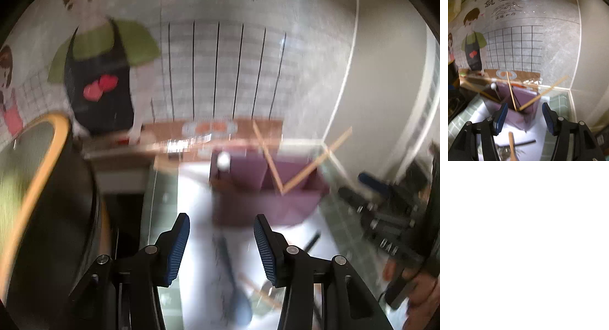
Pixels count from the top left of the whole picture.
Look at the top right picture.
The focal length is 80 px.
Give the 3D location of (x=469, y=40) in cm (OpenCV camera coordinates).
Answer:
(-34.5, -24.4, 30.2)

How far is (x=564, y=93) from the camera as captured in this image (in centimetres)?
32.1

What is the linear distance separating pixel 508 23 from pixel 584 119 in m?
0.41

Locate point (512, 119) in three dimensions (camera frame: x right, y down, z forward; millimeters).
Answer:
(-44, 108, 191)

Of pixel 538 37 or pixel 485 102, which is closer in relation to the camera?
pixel 485 102

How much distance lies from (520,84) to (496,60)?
16.9cm

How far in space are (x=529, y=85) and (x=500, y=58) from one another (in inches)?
7.26

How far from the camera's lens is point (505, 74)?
0.36 metres

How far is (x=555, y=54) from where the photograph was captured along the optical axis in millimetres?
264

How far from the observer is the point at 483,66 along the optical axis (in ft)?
1.22

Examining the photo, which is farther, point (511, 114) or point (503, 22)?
point (503, 22)

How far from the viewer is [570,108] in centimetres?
23.6

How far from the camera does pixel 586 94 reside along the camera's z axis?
16.8cm

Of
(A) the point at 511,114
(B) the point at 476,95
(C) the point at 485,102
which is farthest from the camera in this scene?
(B) the point at 476,95

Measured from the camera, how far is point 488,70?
0.38 m

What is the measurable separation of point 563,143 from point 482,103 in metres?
0.37

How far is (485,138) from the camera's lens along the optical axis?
1.62 inches
